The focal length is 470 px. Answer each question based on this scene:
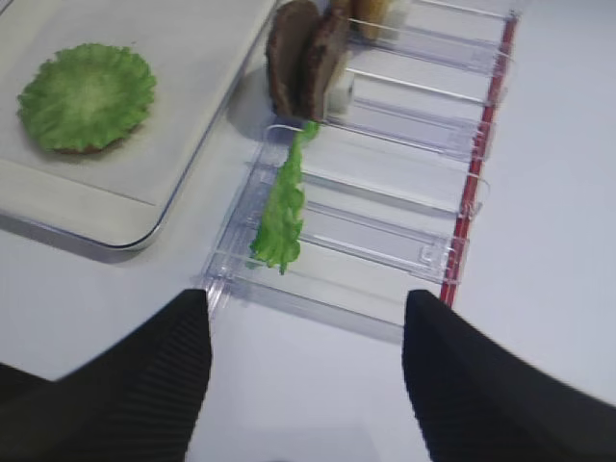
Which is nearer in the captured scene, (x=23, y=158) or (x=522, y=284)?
(x=522, y=284)

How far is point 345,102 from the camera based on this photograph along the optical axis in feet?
1.315

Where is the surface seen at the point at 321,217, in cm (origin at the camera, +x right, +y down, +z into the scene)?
(0.9, 0.0, 38.3)

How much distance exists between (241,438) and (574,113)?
385mm

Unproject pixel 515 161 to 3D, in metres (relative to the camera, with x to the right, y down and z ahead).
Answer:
(0.174, -0.047, 0.403)

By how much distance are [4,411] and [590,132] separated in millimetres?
463

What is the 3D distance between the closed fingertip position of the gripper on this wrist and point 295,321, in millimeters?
229

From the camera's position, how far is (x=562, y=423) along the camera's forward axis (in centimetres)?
6.1

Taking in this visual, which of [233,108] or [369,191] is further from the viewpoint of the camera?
[233,108]

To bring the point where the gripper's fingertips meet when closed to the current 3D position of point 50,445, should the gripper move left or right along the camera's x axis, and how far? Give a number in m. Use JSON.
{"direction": "left", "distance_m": 0.030}

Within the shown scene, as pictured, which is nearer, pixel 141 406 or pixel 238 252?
pixel 141 406

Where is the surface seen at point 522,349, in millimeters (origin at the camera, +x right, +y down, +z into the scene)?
(149, 94, 335)

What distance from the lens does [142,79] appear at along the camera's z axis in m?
0.418

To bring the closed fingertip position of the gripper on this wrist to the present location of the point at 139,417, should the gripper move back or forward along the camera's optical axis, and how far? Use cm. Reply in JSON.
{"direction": "back", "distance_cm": 4.7}

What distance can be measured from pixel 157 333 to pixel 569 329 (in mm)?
334

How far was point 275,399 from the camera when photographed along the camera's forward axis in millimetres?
322

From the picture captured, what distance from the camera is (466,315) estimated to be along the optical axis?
0.346 m

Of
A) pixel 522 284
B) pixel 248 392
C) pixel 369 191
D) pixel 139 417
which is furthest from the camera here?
pixel 369 191

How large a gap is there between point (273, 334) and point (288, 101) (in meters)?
0.180

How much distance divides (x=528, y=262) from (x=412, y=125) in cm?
15.0

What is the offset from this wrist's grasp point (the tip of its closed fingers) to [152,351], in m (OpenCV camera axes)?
(-0.028, -0.001, -0.037)

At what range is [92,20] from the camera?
473mm

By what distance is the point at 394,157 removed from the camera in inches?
15.99

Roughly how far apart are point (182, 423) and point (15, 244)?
34.3 centimetres

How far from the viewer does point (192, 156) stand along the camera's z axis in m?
0.404

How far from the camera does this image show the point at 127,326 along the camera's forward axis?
346 millimetres

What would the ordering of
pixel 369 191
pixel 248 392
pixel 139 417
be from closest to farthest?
1. pixel 139 417
2. pixel 248 392
3. pixel 369 191
